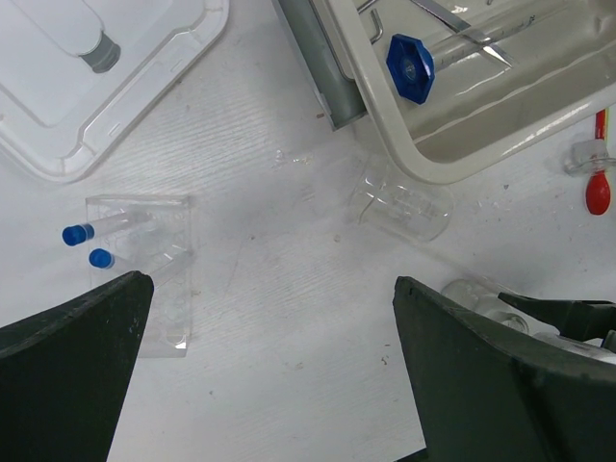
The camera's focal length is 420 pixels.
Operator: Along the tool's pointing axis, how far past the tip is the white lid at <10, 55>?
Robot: 23.5 cm
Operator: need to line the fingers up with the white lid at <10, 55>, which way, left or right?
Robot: left
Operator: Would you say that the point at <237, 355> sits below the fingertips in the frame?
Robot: yes
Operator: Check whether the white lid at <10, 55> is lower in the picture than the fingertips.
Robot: no
